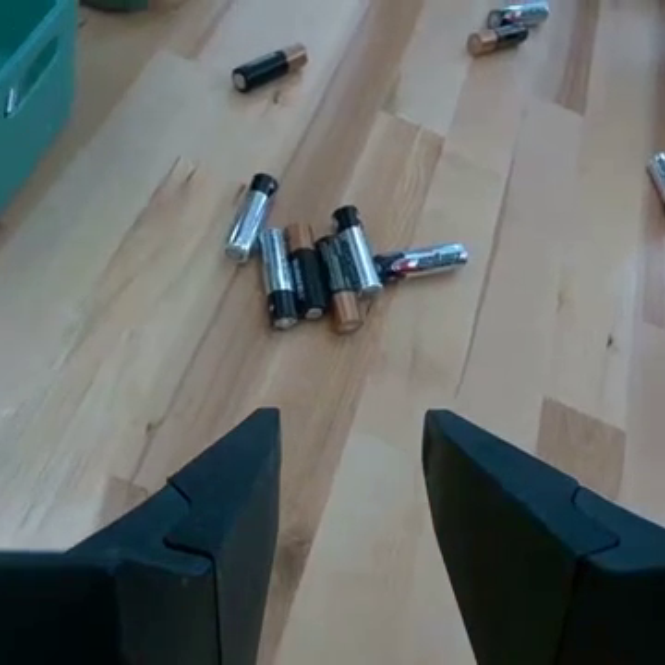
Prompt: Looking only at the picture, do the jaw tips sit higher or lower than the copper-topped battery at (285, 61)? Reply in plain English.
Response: The jaw tips are lower in the picture.

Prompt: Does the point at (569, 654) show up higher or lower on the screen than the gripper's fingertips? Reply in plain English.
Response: In the image, the point at (569, 654) appears lower than the gripper's fingertips.

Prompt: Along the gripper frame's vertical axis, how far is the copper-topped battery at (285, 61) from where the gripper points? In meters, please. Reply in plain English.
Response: In the gripper frame, the vertical correction needed to align with the copper-topped battery at (285, 61) is 0.089 m up.

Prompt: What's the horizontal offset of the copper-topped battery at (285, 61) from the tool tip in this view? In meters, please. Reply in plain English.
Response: 0.020 m to the left to line up with the copper-topped battery at (285, 61).

